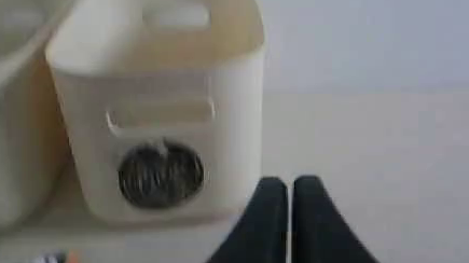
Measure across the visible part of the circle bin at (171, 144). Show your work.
Physical span ≈ 15.7 cm
Edges: (60, 102), (261, 102)
Span in the image = 261 - 60 = 201 px
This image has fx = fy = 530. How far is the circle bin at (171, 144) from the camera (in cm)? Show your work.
Depth = focal length * physical span / span in the image = 530 * 15.7 / 201 = 41.4 cm
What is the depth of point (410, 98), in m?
0.699
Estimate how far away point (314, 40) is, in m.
0.666
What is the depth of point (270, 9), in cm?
64.5
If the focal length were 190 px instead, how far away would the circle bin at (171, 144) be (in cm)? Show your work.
Depth = focal length * physical span / span in the image = 190 * 15.7 / 201 = 14.8 cm
